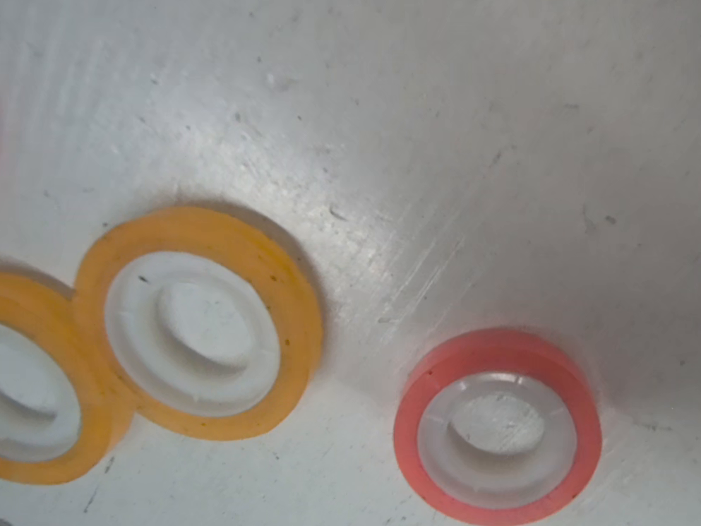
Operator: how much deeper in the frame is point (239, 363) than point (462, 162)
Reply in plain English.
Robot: by 2.8 cm
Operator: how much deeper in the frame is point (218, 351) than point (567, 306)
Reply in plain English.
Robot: by 2.3 cm
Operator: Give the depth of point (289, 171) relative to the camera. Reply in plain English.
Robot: Around 10.6 cm.
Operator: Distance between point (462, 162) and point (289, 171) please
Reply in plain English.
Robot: It's about 3.7 cm.
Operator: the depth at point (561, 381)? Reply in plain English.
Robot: Roughly 10.7 cm from the viewpoint.
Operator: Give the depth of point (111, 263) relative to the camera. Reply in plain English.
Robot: It's about 11.9 cm away.
